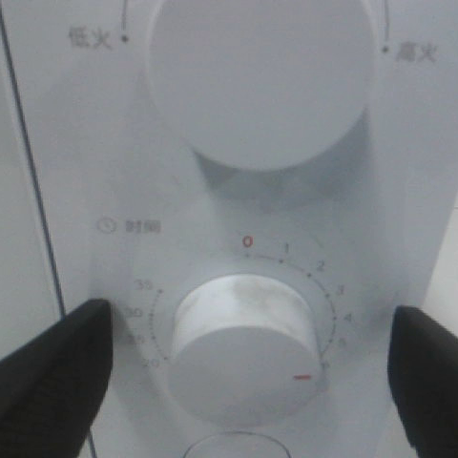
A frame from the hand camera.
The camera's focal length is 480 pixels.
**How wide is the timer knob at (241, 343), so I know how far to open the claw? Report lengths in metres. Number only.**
0.034

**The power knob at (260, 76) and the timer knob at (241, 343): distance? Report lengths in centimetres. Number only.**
5.8

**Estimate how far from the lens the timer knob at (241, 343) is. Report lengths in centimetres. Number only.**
10.4

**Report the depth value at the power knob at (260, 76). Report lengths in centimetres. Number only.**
7.5

